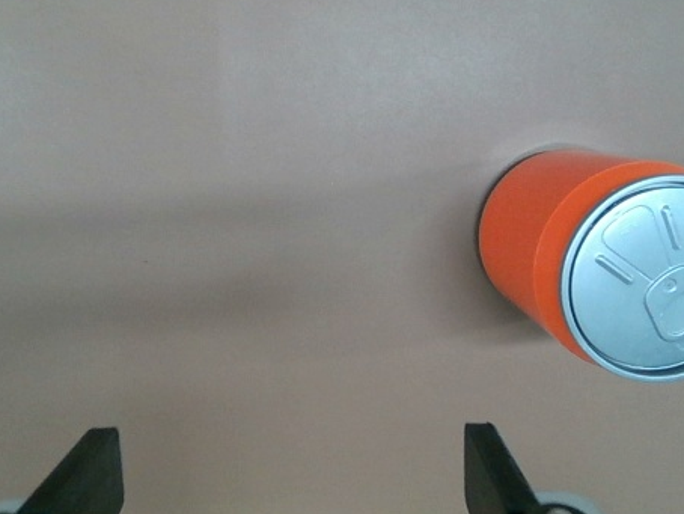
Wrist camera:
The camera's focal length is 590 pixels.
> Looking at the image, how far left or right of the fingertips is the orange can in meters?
0.246 m right
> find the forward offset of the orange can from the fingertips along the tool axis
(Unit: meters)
0.276 m
